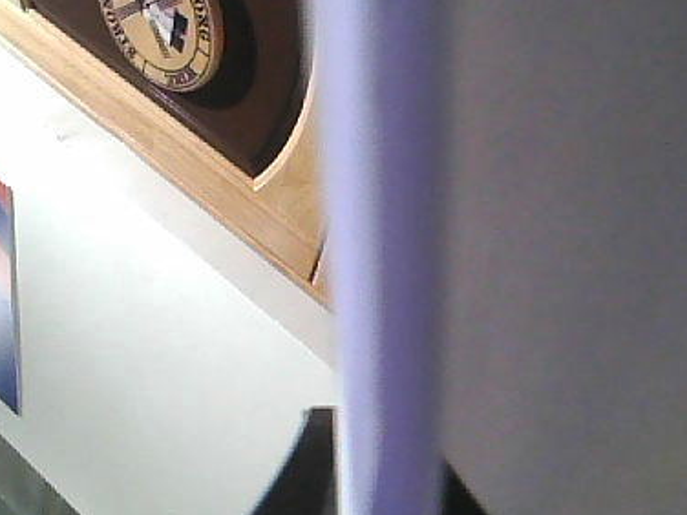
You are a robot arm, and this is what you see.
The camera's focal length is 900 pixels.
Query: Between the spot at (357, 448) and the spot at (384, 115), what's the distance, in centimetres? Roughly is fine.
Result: 4 centimeters
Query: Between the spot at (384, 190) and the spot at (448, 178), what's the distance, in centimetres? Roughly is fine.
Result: 43 centimeters
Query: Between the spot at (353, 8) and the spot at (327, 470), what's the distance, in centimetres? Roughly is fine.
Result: 5 centimeters
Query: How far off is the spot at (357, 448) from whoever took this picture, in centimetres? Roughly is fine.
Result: 11 centimeters
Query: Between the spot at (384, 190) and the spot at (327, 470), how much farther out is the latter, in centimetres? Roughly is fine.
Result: 3 centimeters
